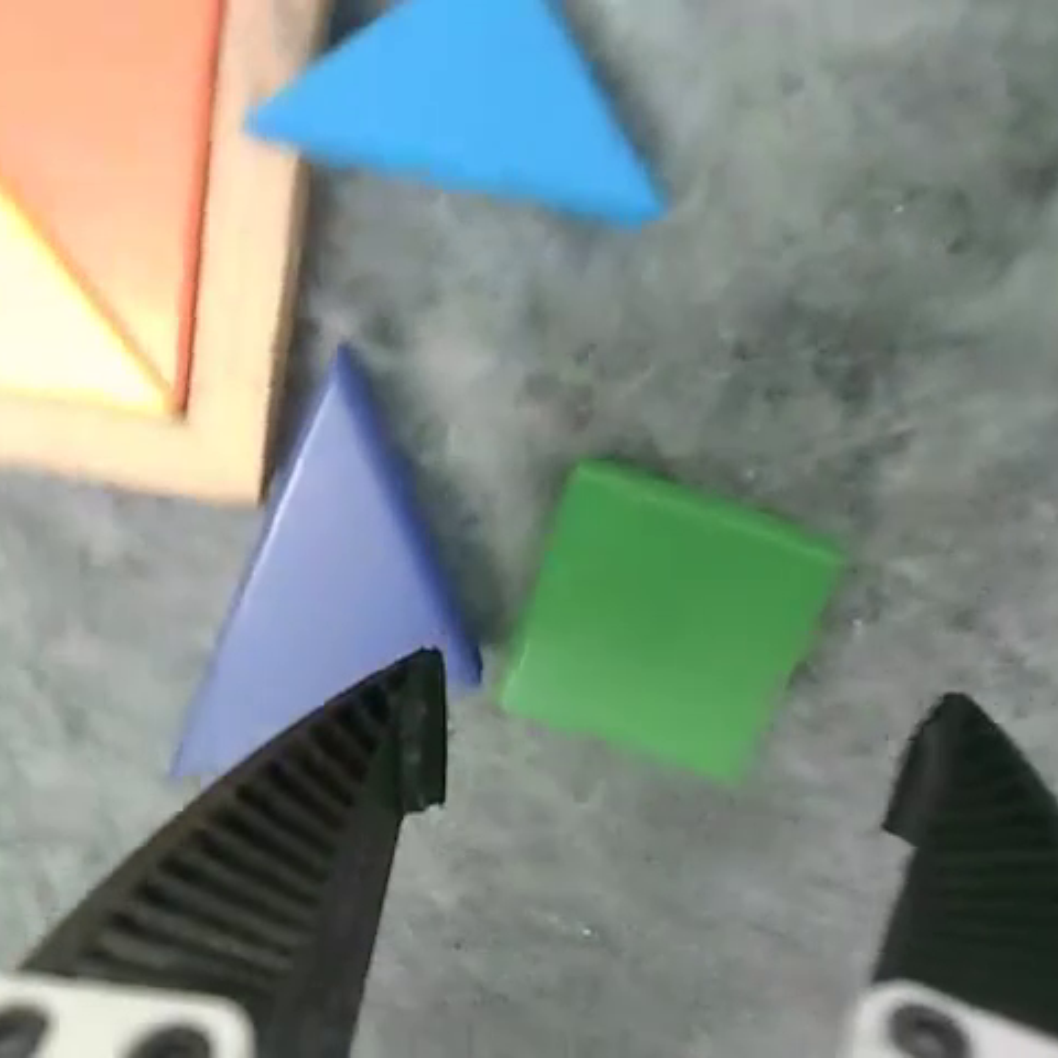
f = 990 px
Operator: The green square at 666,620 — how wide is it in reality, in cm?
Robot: 4 centimetres
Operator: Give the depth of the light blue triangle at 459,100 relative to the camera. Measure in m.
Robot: 0.11 metres
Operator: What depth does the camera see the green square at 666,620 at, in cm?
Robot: 13 centimetres
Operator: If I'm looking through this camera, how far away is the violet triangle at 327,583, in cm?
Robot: 13 centimetres
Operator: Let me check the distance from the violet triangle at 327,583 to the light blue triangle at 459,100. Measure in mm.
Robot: 61 millimetres
